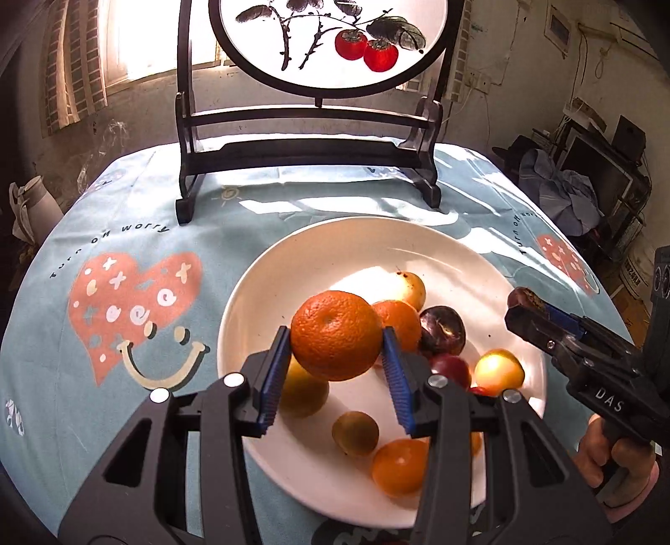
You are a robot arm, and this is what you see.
Measured in 3D, the distance from the plate at (350,254) to the big orange tangerine at (336,330) is 139mm.
Measured across, the big orange tangerine at (336,330) comes to 41mm.
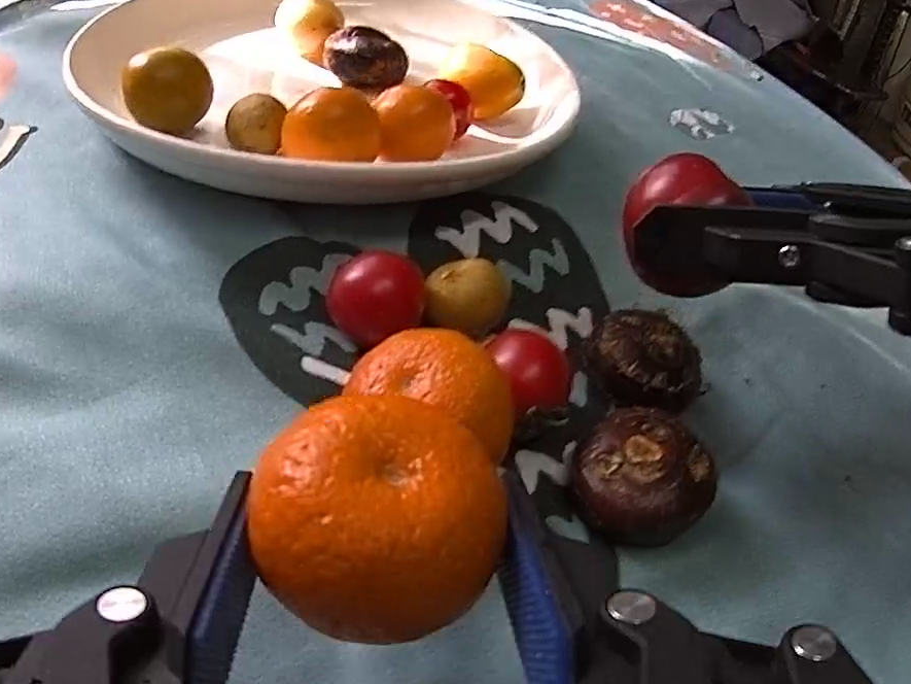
Measured in 3D, the distance from the white plate at (217,16) to the tangerine at (377,509) is 349mm.
Measured across, the tangerine at (377,509) comes to 42mm.
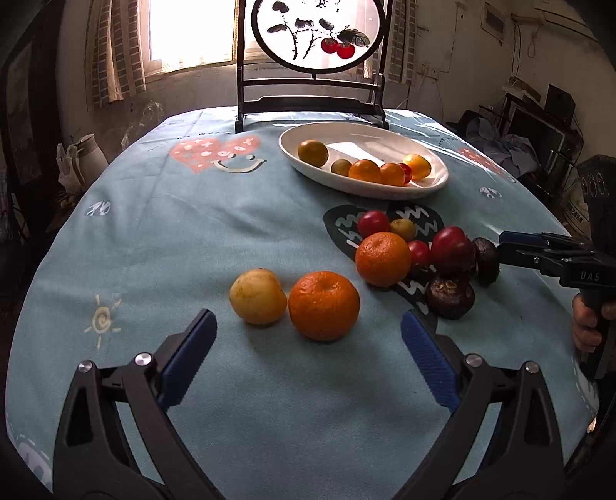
Measured in 3D, the distance from the yellowish fruit at (257,299) to the bright orange at (323,301) is 40mm.
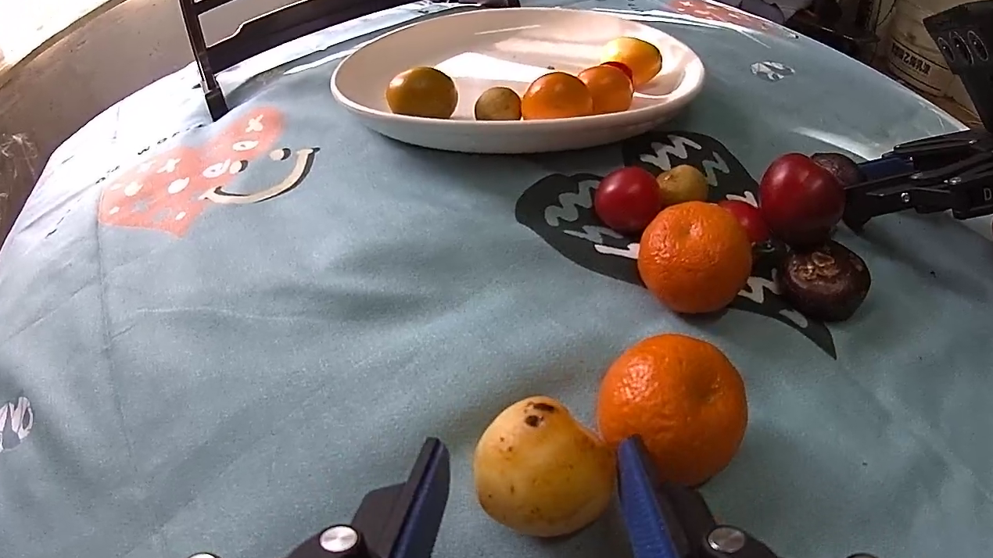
Measured in 3D, the distance from the white plate at (514,47) to the yellow fruit at (543,477) is 378mm.
